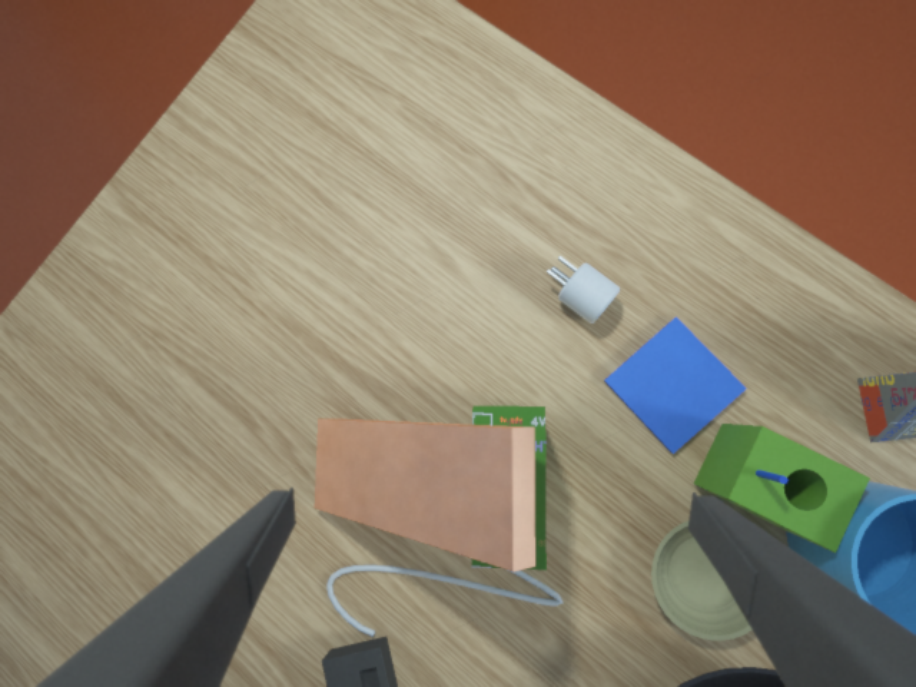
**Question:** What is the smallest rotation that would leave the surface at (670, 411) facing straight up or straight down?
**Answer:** Approximately 0°

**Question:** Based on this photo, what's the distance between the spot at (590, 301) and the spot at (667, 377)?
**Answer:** Approximately 3.2 inches

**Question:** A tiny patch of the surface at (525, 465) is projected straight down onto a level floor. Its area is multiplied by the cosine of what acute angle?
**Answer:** Approximately 46°

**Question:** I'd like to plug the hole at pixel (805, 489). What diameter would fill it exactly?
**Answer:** Approximately 0.9 inches

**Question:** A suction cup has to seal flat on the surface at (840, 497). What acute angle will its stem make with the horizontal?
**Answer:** Approximately 90°

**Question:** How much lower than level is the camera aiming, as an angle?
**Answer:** Approximately 81°

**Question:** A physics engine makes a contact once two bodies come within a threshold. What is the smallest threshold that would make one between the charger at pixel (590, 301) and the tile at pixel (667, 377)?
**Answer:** Approximately 1.4 inches

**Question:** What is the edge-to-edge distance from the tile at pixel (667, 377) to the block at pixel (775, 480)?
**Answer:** Approximately 0.3 inches

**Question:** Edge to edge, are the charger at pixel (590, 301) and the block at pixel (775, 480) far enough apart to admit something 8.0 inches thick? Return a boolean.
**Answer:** False

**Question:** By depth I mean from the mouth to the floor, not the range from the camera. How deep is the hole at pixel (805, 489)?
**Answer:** Approximately 1.8 inches

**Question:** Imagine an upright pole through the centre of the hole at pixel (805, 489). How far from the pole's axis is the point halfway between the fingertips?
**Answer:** Approximately 6.8 inches

